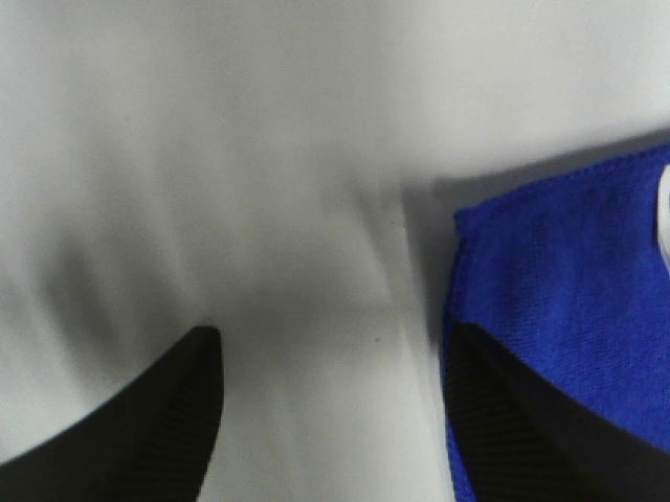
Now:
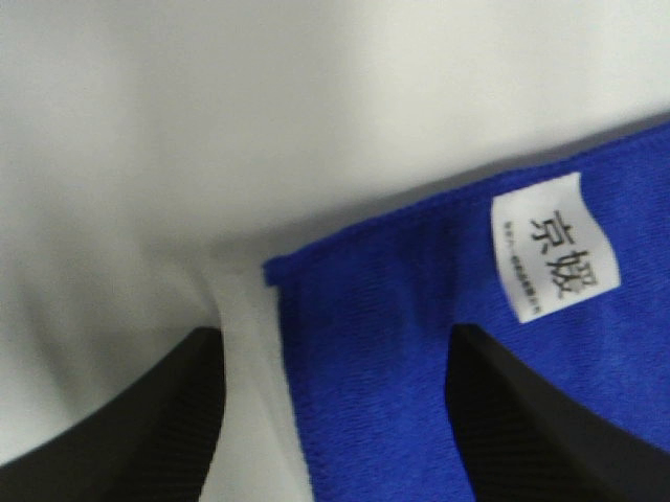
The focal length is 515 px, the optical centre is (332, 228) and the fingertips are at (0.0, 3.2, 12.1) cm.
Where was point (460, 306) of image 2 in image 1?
[613, 274]
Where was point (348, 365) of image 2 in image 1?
[495, 325]
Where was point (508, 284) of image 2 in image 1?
[664, 256]
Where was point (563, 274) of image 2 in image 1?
out of view
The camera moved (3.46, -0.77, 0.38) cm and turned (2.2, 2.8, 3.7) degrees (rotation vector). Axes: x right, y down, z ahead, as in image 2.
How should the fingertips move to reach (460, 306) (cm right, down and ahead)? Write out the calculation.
In image 1: (613, 274)
Lens distortion: small
Corrected for the turn = (613, 274) rotated by (-2.2, -2.8, -3.7) degrees = (585, 276)
Shift in x = 585 − 460 = 125 px
Pixels from centre = 585 − 332 = 253 px
Depth = (focal length × move right − pixels from centre × move ahead) / shift = (515 × 3.46 − 253 × 0.38) / 125 = (1781.9 − 96.14) / 125 = 1685.76 / 125 = 13.5 cm
Right of the camera = (x − centre x) × depth / focal length = (460 − 332) × 13.5 / 515 = 3.4 cm
Down from the camera = (y − centre y) × depth / focal length = (306 − 228) × 13.5 / 515 = 2.0 cm
Offset = (right, down, depth) − fingertips = (3.4, 2.0, 13.5) − (0.0, 3.2, 12.1) = (3.4, -1.2, 1.4) cm
Would closing now pinch that exact spot? no
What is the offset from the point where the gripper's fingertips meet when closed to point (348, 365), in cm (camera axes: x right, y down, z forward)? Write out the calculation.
In image 1: (495, 325)
Lens distortion: small
Corrected for the turn = (495, 325) rotated by (-2.2, -2.8, -3.7) degrees = (475, 334)
Shift in x = 475 − 348 = 127 px
Pixels from centre = 475 − 332 = 143 px
Depth = (focal length × move right − pixels from centre × move ahead) / shift = (515 × 3.46 − 143 × 0.38) / 127 = (1781.9 − 54.34) / 127 = 1727.56 / 127 = 13.6 cm
Right of the camera = (x − centre x) × depth / focal length = (348 − 332) × 13.6 / 515 = 0.4 cm
Down from the camera = (y − centre y) × depth / focal length = (365 − 228) × 13.6 / 515 = 3.6 cm
Offset = (right, down, depth) − fingertips = (0.4, 3.6, 13.6) − (0.0, 3.2, 12.1) = (0.4, 0.4, 1.5) cm
Would closing now pinch that exact spot? maybe
